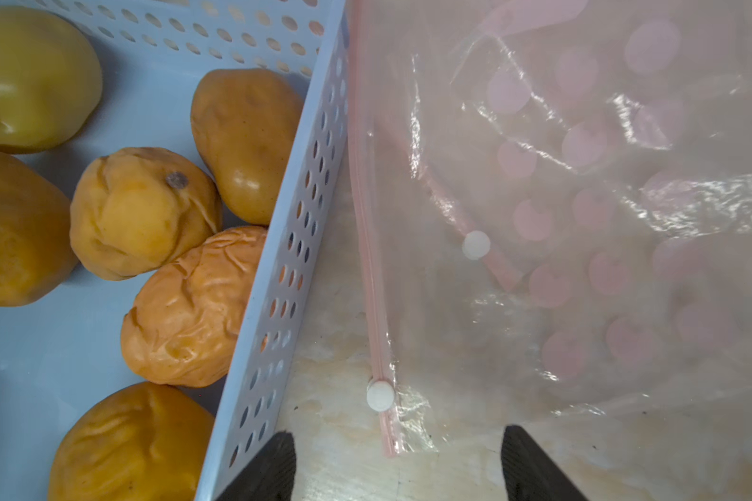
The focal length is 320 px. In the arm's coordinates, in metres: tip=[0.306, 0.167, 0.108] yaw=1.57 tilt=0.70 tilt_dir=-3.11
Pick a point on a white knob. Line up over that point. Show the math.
White knob: pixel (380, 394)
Spot straight below the gripper: (404, 400)
Offset right in the picture ≈ -0.014 m
Offset up in the picture ≈ 0.003 m
Picture right, in the arm's axes = (cos(yaw), sin(yaw)) = (cos(1.57), sin(1.57)) = (0.001, 1.000)
Picture up, in the arm's axes = (-sin(yaw), cos(yaw)) = (-1.000, 0.001)
Move = offset right × picture right + offset up × picture up = -0.014 × (0.001, 1.000) + 0.003 × (-1.000, 0.001) = (-0.003, -0.014) m
Target = tip + move = (0.306, 0.167) + (-0.003, -0.014) = (0.303, 0.153) m
Distance to move = √((-0.003)² + (-0.014)²) = 0.014 m
Lined up before moving (within 0.02 m)? 0.014 < 0.02, so yes
